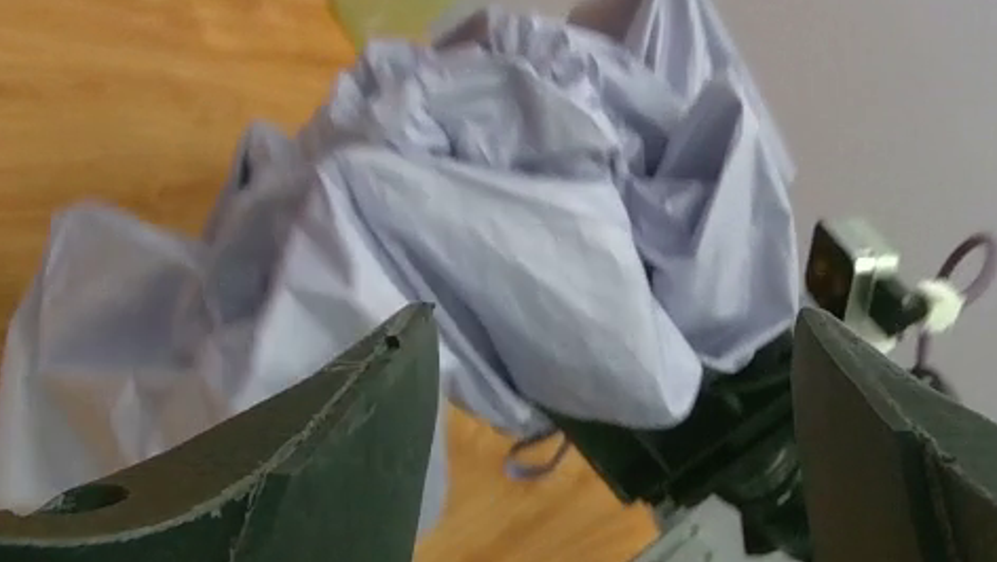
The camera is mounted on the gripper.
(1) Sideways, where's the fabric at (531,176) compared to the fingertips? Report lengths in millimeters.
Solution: Left 30 mm.
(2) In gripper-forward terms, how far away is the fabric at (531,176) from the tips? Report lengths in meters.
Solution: Roughly 0.119 m.
